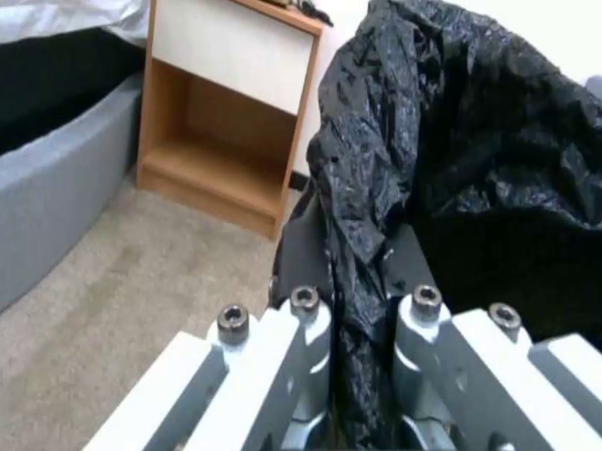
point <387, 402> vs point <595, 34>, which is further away Point <595, 34>
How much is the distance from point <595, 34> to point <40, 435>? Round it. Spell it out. One hundred fifty-one centimetres
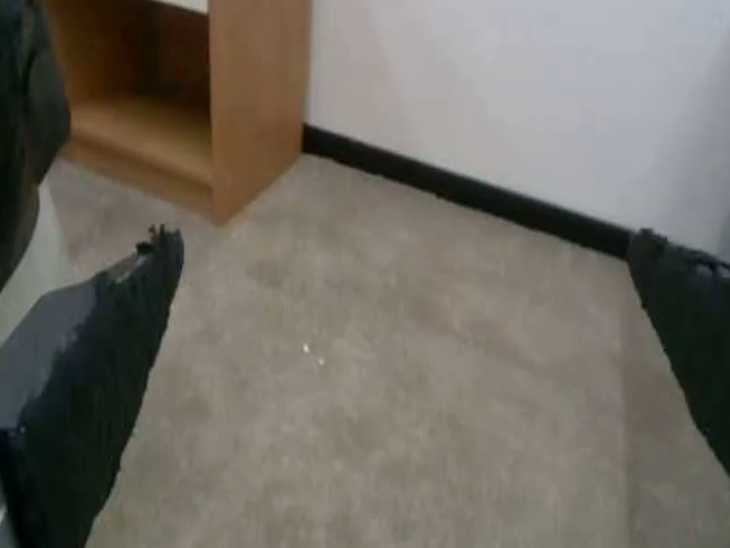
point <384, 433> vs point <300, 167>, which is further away Point <300, 167>
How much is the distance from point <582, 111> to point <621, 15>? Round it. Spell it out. Thirteen centimetres
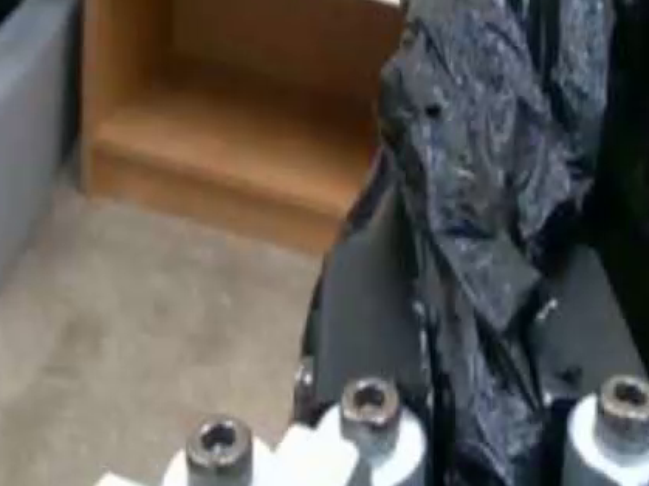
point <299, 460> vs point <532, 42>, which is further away Point <532, 42>
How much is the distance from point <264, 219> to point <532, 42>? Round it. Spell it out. Eighty-nine centimetres
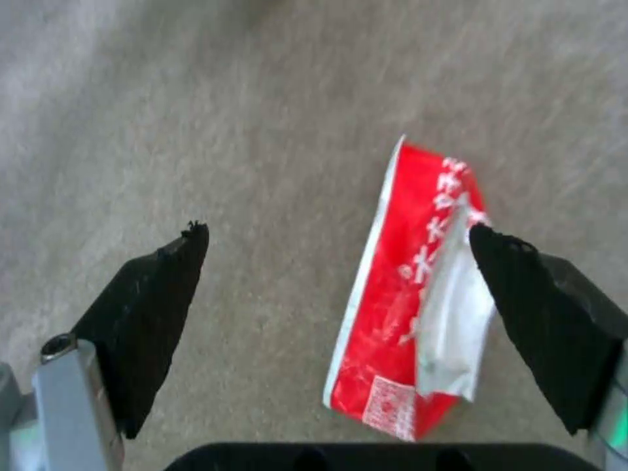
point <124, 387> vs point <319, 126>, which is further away Point <319, 126>
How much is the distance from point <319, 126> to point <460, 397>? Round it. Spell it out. Twenty centimetres
